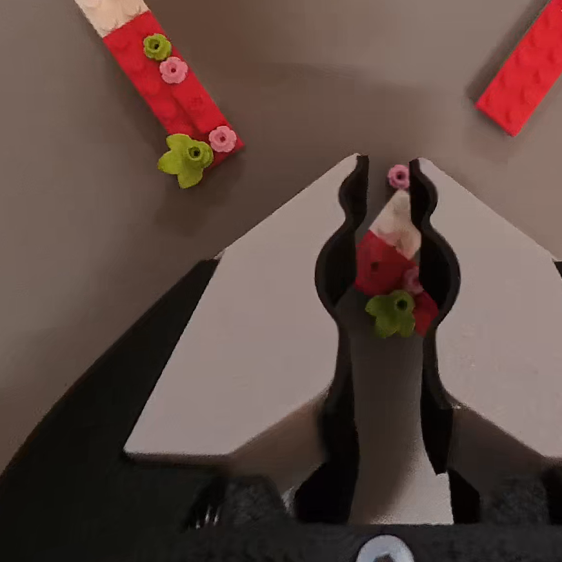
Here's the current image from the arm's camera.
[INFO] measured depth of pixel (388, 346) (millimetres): 162
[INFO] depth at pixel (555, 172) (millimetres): 149
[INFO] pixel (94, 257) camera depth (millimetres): 170
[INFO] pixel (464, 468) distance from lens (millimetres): 74
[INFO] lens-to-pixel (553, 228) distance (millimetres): 151
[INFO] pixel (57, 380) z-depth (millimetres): 174
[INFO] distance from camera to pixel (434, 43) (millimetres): 150
